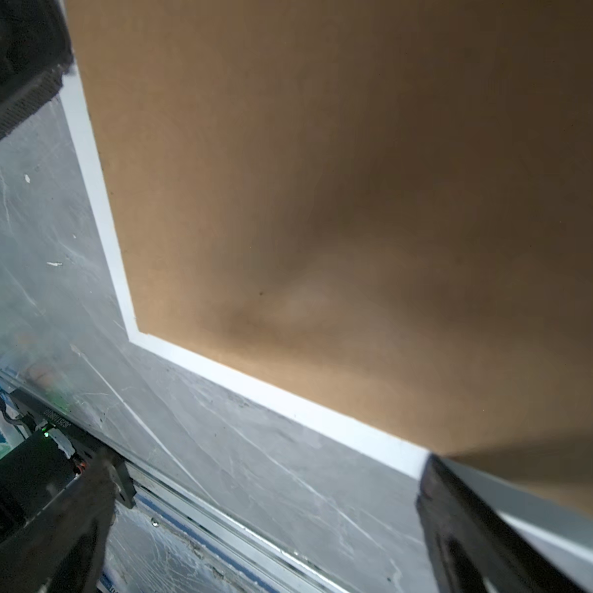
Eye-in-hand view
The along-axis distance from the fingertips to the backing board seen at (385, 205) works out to 1.5 cm.
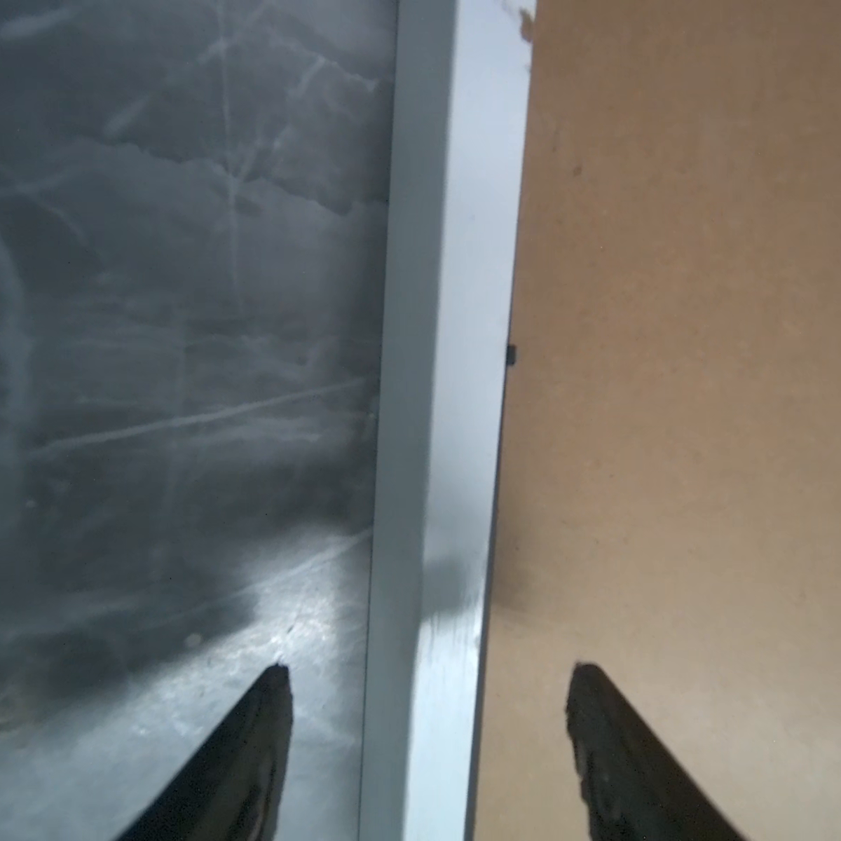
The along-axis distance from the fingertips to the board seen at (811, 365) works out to 4.3 cm.
